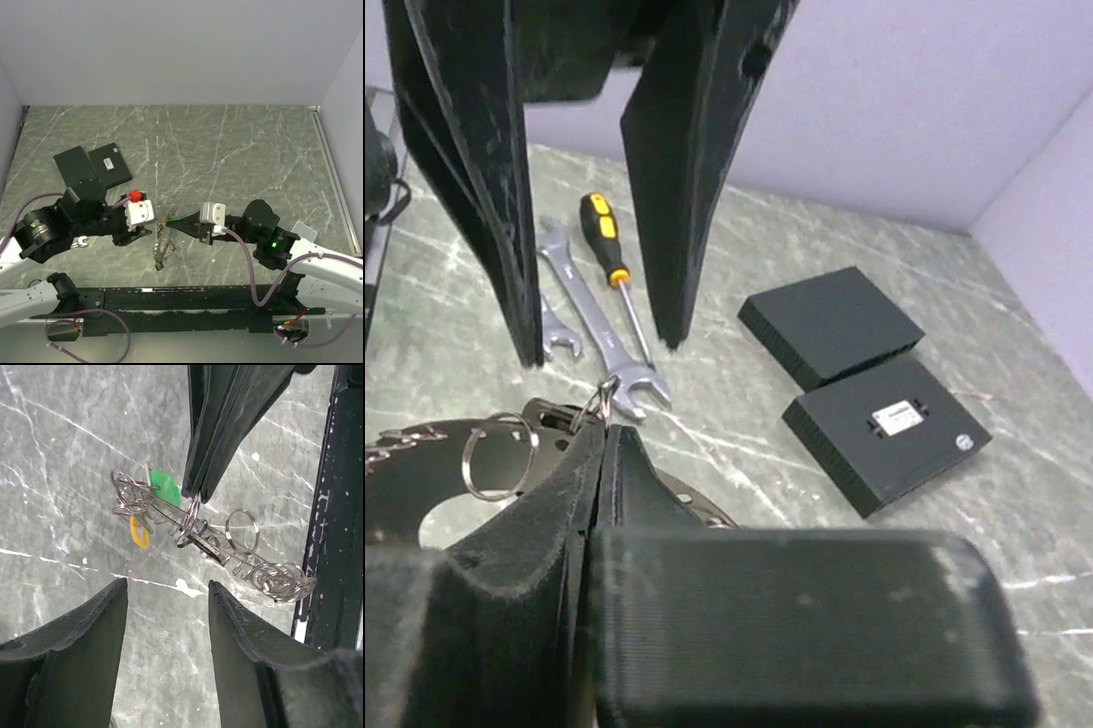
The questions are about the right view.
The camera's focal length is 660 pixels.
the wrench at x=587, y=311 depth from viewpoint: 516 mm
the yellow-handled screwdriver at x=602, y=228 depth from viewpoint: 568 mm
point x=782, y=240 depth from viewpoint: 721 mm
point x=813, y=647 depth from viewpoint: 32 mm
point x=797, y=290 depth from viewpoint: 618 mm
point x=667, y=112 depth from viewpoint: 167 mm
